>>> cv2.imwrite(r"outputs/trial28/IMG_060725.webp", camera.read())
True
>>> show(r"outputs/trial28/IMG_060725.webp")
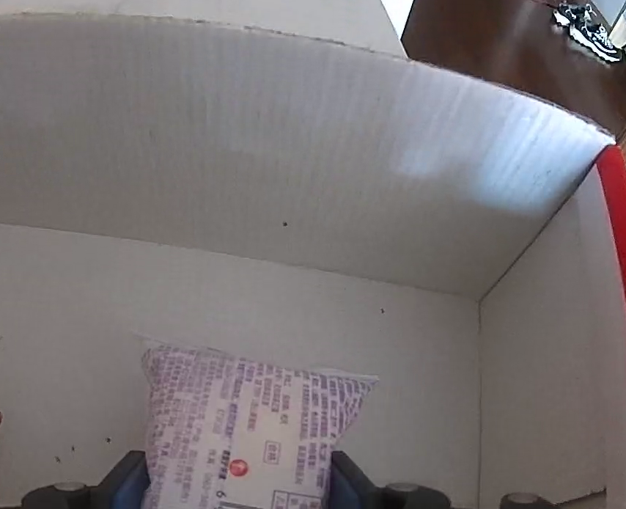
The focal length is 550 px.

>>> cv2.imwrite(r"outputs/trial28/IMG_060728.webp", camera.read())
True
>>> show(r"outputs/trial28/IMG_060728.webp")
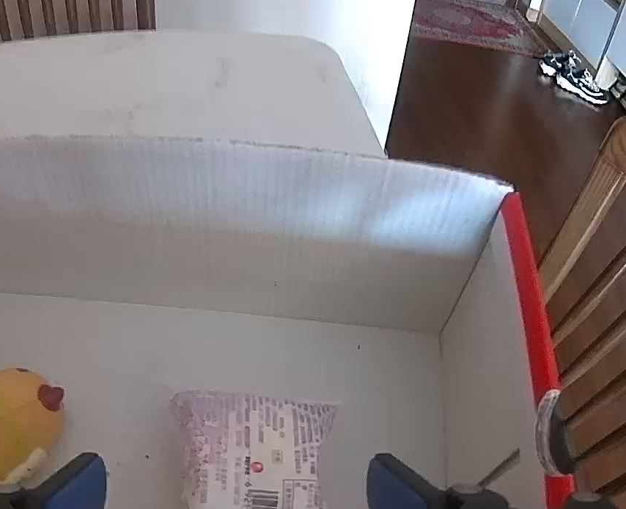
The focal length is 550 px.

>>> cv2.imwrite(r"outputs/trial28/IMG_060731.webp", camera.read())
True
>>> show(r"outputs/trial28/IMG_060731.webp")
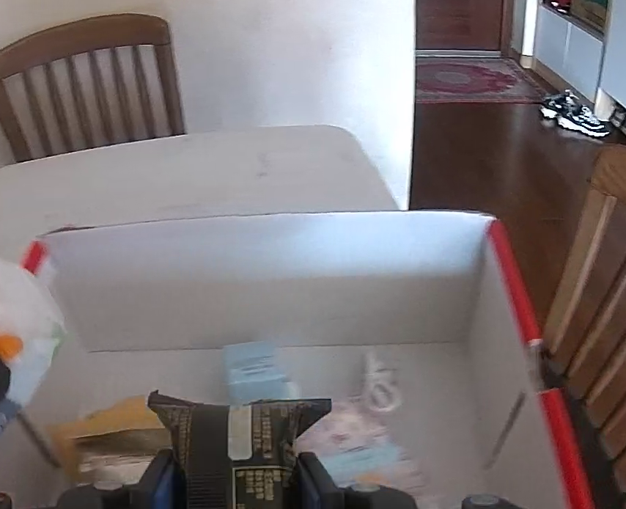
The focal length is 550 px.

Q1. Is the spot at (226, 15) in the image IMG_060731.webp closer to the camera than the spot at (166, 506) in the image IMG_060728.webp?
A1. No

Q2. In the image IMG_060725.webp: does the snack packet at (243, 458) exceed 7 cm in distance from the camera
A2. Yes

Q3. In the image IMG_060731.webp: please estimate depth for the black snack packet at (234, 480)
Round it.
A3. ~12 cm

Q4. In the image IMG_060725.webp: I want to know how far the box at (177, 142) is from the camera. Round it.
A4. ~18 cm

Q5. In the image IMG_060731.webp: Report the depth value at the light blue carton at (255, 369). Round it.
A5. ~29 cm

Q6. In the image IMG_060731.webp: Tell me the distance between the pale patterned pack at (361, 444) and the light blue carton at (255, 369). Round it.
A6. ~7 cm

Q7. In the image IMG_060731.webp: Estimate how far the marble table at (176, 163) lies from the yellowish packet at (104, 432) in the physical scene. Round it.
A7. ~37 cm

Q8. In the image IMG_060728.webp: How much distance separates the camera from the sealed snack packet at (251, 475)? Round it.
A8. ~19 cm

